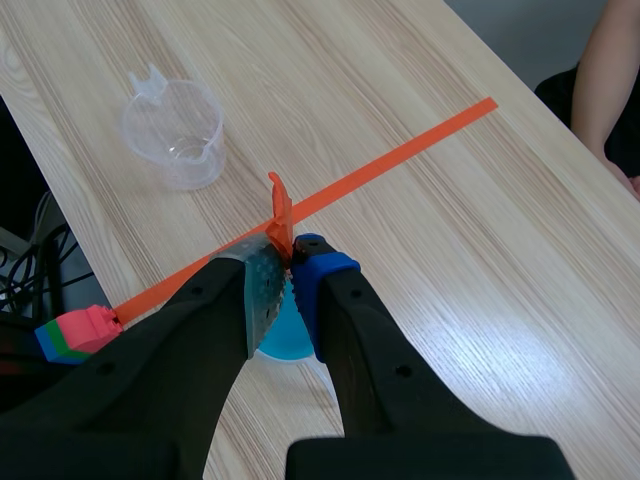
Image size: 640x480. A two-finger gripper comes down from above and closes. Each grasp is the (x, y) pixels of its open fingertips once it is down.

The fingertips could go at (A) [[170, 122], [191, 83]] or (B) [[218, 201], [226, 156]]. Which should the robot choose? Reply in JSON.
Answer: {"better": "A", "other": "finger_hits_object"}

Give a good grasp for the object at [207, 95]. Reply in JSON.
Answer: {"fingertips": [[136, 183], [164, 150]]}

